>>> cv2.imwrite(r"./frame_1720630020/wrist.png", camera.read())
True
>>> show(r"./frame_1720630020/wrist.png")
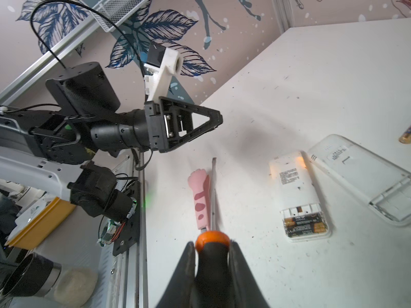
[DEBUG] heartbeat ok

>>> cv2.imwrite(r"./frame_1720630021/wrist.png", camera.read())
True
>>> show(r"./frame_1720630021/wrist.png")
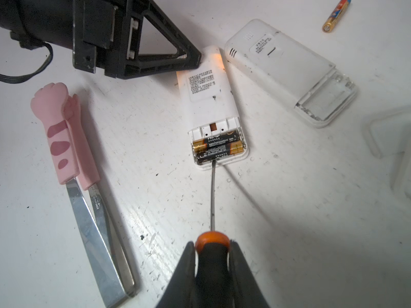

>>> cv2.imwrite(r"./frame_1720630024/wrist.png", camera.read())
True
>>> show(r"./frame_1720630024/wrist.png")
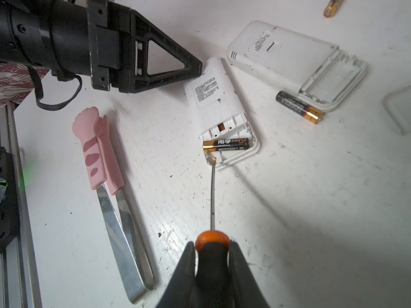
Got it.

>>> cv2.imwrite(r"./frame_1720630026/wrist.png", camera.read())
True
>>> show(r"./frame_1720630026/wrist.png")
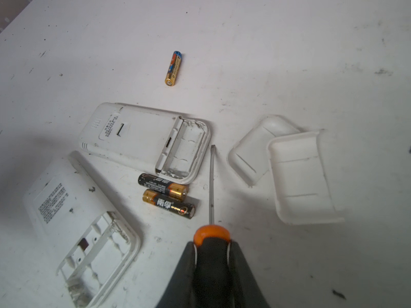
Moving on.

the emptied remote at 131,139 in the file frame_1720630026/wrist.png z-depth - 15.7 centimetres.
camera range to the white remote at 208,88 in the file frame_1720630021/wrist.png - 17.2 centimetres.
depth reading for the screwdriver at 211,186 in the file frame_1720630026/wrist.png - 13.8 centimetres.
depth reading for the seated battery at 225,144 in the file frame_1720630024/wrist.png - 15.8 centimetres.
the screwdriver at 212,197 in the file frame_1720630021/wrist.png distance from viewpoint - 15.6 centimetres.
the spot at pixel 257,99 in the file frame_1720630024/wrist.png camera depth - 17.7 centimetres.
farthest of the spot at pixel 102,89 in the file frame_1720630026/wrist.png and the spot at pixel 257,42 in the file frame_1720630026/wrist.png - The spot at pixel 102,89 in the file frame_1720630026/wrist.png.
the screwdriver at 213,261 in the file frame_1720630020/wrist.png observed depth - 7.7 centimetres.
